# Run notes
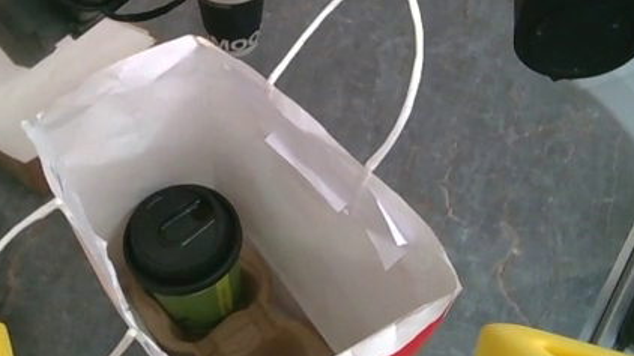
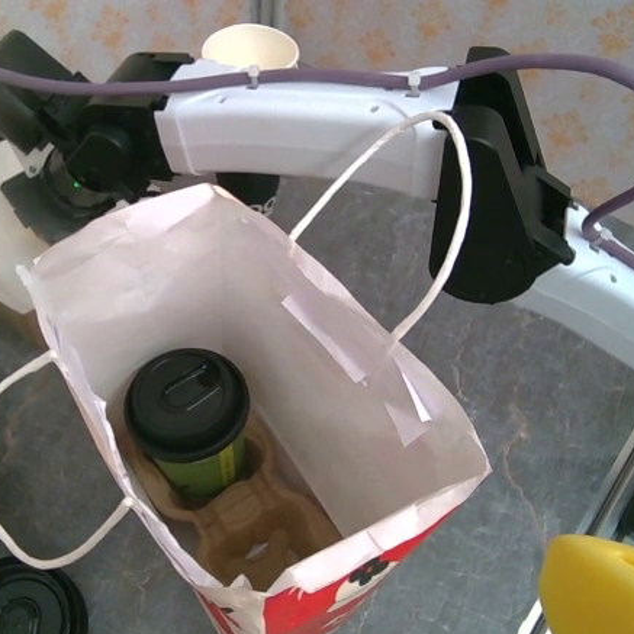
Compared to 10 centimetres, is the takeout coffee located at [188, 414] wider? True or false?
false

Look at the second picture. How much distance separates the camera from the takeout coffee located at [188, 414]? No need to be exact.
about 39 centimetres

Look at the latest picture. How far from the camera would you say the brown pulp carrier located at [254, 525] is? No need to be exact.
about 44 centimetres

